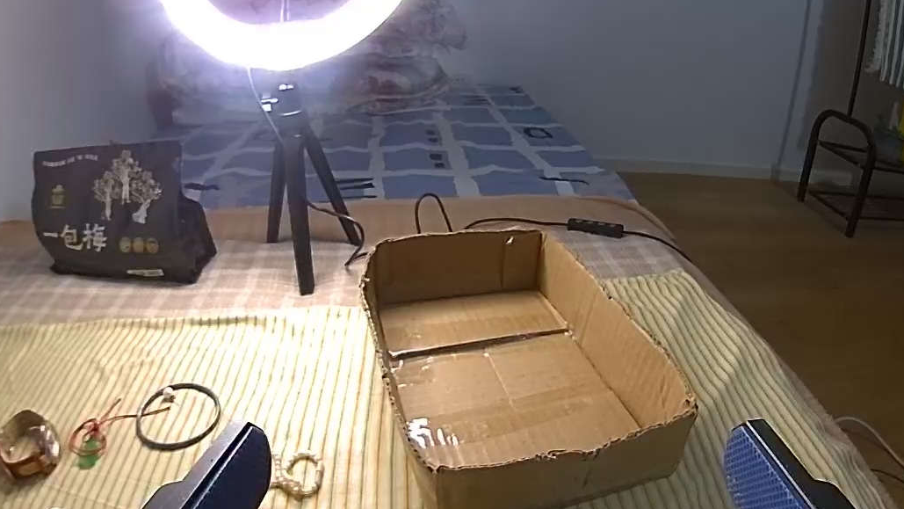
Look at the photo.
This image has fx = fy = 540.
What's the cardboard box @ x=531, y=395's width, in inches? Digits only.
7.3

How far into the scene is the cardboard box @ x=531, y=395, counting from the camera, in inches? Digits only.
15.3

